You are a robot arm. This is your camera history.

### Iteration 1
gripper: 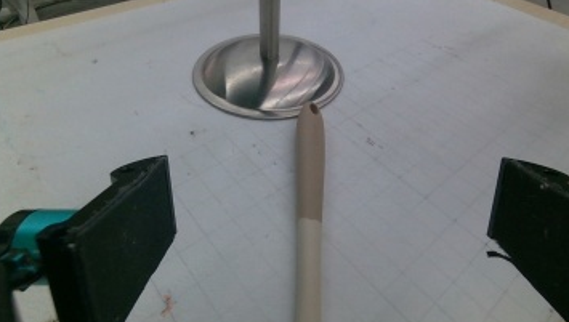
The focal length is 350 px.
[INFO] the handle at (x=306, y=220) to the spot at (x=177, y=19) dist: 0.32 meters
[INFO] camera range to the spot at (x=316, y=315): 0.19 meters
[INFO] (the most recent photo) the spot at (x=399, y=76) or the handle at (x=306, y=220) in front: The handle at (x=306, y=220)
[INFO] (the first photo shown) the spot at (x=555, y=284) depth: 0.07 meters

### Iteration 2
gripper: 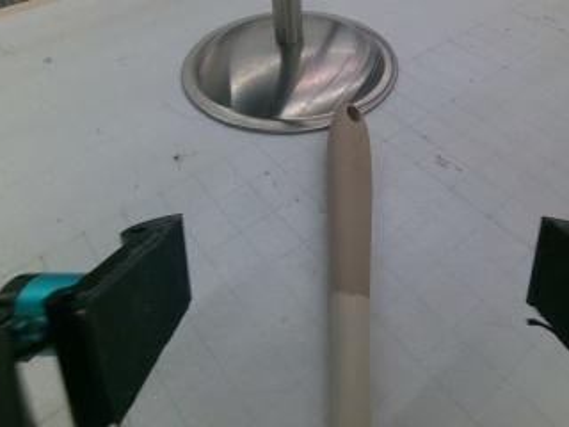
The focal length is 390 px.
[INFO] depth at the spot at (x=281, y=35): 0.25 meters

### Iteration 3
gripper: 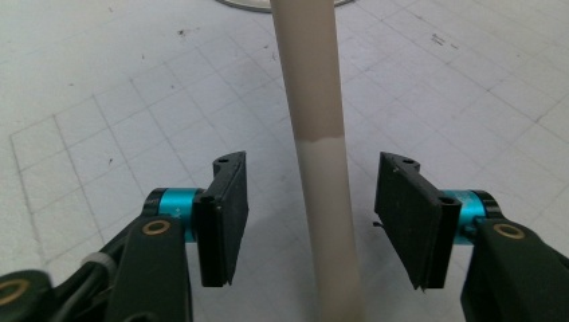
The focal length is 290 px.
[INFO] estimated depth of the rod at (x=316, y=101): 0.07 meters

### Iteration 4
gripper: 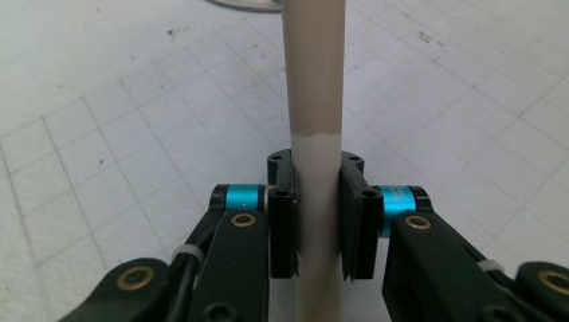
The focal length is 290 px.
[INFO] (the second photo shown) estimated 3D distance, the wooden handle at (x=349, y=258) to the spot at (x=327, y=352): 0.04 meters
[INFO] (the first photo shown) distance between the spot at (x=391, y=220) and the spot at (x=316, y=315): 0.08 meters
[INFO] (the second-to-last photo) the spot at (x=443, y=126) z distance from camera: 0.13 meters
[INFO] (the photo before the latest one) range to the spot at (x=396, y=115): 0.14 meters
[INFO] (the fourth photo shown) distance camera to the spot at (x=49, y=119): 0.14 meters
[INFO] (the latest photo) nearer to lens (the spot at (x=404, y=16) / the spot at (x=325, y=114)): The spot at (x=325, y=114)
